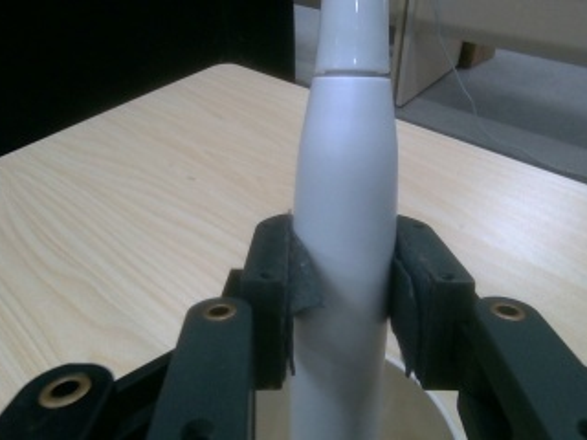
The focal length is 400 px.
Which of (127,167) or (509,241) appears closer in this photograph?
(509,241)

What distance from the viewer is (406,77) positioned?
167.6 centimetres

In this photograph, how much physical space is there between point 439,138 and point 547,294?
0.638 ft

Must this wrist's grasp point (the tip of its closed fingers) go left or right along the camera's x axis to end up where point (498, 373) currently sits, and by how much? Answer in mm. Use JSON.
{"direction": "right", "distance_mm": 18}

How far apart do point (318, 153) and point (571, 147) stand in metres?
1.82

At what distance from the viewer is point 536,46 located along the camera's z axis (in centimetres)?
132.9

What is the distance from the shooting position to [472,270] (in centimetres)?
27.4

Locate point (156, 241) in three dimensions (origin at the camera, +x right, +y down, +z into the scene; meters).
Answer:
(-0.106, 0.016, 0.311)

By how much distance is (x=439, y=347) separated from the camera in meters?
0.07

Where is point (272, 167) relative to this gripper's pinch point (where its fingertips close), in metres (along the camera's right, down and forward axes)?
(-0.031, -0.055, 0.262)

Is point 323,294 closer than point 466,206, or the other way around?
point 323,294

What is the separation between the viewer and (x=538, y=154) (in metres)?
1.50

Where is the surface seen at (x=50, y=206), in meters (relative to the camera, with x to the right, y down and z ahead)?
(-0.211, -0.012, 0.349)

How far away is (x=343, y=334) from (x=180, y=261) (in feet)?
0.75

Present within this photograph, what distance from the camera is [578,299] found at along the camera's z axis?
25.3 centimetres

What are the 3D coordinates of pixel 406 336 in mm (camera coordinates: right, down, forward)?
(23, 24, 81)

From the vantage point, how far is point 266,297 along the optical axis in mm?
71

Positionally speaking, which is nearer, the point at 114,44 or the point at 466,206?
the point at 466,206

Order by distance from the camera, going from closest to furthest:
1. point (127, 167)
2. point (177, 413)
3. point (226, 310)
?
point (177, 413) → point (226, 310) → point (127, 167)

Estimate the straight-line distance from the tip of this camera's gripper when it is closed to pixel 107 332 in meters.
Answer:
0.20

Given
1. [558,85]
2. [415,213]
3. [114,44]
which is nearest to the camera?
[415,213]

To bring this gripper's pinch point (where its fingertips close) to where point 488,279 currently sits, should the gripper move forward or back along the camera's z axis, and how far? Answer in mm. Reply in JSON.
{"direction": "forward", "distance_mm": 156}

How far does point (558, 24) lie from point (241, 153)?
1370 mm

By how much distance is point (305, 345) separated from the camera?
9.0 centimetres

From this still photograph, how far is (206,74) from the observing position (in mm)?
535

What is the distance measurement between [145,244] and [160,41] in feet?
2.04

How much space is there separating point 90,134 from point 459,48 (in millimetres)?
2030
